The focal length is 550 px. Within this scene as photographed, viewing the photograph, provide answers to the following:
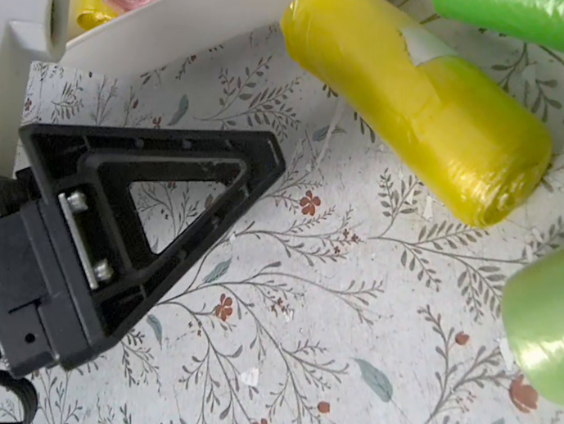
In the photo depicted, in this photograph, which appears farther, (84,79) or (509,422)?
(84,79)

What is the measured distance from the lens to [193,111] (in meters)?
0.406

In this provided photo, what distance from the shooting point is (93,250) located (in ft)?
0.584

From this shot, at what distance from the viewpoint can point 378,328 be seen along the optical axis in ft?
0.909

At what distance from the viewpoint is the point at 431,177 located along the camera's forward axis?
22.0cm

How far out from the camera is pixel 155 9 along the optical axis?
12.35 inches

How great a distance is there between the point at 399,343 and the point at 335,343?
3.9cm

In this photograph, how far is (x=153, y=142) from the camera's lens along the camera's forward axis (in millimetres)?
186

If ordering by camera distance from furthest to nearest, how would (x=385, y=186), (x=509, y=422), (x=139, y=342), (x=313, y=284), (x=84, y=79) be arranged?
(x=84, y=79)
(x=139, y=342)
(x=313, y=284)
(x=385, y=186)
(x=509, y=422)

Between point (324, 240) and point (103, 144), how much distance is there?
0.505 feet

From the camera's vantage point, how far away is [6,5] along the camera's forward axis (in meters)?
0.213

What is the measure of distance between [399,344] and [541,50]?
5.69 inches

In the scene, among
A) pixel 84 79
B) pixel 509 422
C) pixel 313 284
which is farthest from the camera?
pixel 84 79

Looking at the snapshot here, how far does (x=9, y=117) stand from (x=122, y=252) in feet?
0.257

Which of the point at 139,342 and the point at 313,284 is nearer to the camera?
the point at 313,284

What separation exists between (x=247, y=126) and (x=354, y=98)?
0.125 meters

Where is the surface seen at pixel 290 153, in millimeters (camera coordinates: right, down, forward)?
(6, -34, 333)

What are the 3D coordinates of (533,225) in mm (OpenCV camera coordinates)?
(108, 5, 227)

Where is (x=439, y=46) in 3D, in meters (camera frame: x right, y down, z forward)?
(0.069, -0.068, 0.229)

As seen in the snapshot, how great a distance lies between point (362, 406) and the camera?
0.918 feet

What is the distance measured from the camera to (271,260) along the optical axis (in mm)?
334

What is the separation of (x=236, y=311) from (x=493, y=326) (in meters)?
0.165
